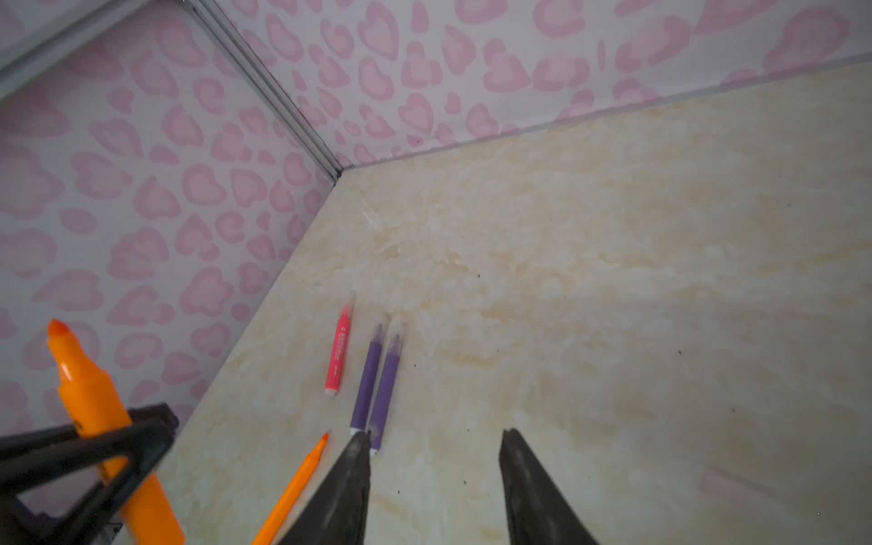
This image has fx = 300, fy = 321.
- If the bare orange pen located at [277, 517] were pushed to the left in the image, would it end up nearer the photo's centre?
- No.
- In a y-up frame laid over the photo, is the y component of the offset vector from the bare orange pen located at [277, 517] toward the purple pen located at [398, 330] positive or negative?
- Positive.
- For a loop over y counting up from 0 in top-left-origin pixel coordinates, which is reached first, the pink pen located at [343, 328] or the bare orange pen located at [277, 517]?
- The pink pen.
